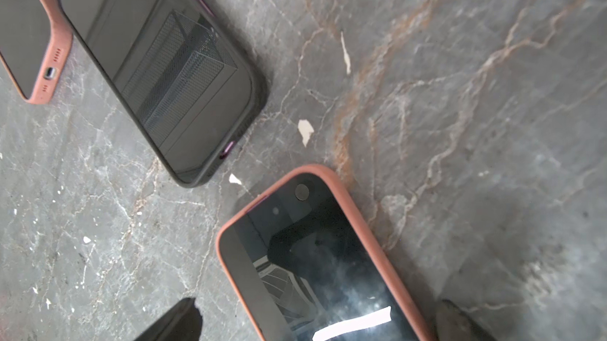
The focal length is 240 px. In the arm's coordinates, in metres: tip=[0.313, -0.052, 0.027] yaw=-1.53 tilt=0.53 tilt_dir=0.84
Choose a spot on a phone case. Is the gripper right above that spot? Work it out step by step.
Phone case: at (328, 176)
Spot straight below the gripper: (329, 295)
Offset right in the picture ~ -0.001 m
Offset up in the picture ~ 0.048 m
Picture right, in the arm's axes = (cos(yaw), sin(yaw)) = (cos(-1.53), sin(-1.53)) = (0.041, -0.999)
Picture up, in the arm's axes = (-sin(yaw), cos(yaw)) = (0.999, 0.041)
Move = offset right * picture right + offset up * picture up = -0.001 * (0.041, -0.999) + 0.048 * (0.999, 0.041) = (0.048, 0.003) m
New position = tip + move = (0.313, -0.052) + (0.048, 0.003) = (0.361, -0.049) m
Length of the move = sqrt(0.048**2 + 0.003**2) = 0.048 m
Lined up (within 0.02 m)? 0.048 >= 0.02, so no
